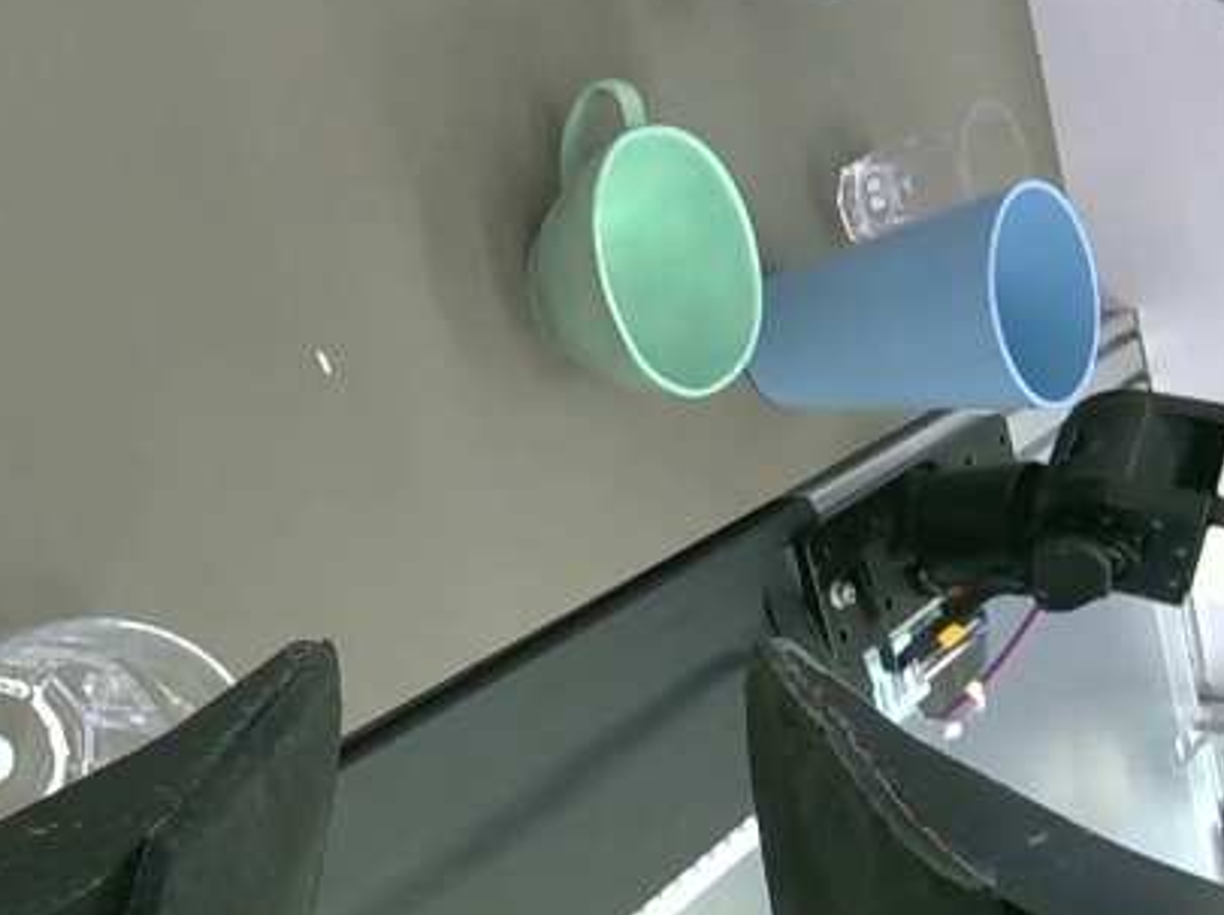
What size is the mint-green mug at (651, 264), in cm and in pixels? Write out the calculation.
Physical size ≈ 9.3 cm
Edges: (619, 381), (688, 134)
Size in the image = sqrt((688 - 619)^2 + (381 - 134)^2) = 256 px
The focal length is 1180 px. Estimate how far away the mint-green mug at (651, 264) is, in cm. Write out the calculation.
Distance = focal length * physical size / size in the image = 1180 * 9.3 / 256 = 42.9 cm
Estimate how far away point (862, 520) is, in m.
0.57
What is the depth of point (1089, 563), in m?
0.49
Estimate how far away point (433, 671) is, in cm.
41.7
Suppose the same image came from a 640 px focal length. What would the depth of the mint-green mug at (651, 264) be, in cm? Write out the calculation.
Distance = focal length * physical size / size in the image = 640 * 9.3 / 256 = 23.2 cm
